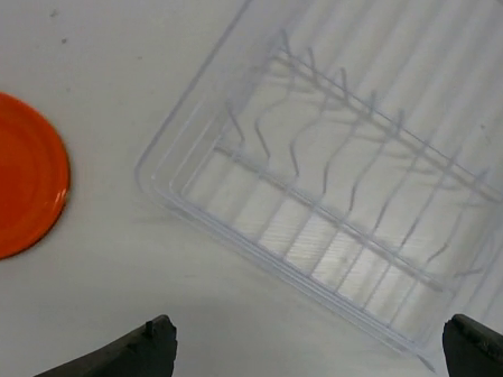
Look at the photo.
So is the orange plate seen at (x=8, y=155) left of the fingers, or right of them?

left

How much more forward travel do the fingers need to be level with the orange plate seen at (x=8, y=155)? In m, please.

0.254 m

